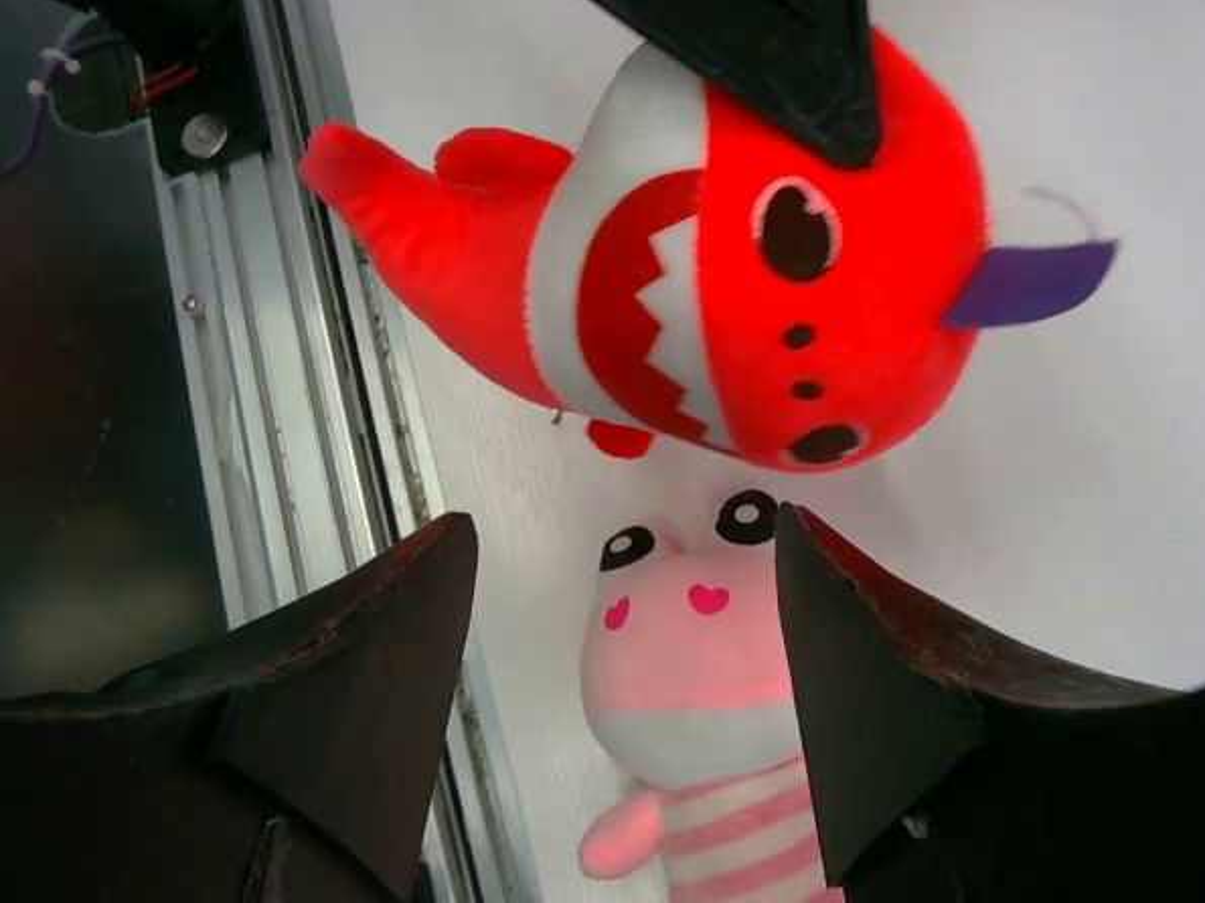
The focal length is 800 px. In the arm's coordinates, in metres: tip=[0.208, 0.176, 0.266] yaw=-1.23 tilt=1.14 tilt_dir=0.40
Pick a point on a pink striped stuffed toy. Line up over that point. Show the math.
Pink striped stuffed toy: pixel (685, 685)
Spot straight below the gripper: (704, 582)
Error right in the image: about -0.007 m
Error up in the image: about -0.039 m
Image right, in the arm's axes = (cos(yaw), sin(yaw)) = (cos(-1.23), sin(-1.23)) = (0.334, -0.942)
Image up, in the arm's axes = (-sin(yaw), cos(yaw)) = (0.942, 0.334)
Move = error right * image right + error up * image up = -0.007 * (0.334, -0.942) + (-0.039) * (0.942, 0.334) = (-0.039, -0.006) m
Goal = tip + move = (0.208, 0.176) + (-0.039, -0.006) = (0.169, 0.170) m
Length of the move = sqrt((-0.039)^2 + (-0.006)^2) = 0.039 m
Lined up to begin with (within 0.02 m)? 0.039 >= 0.02, so no
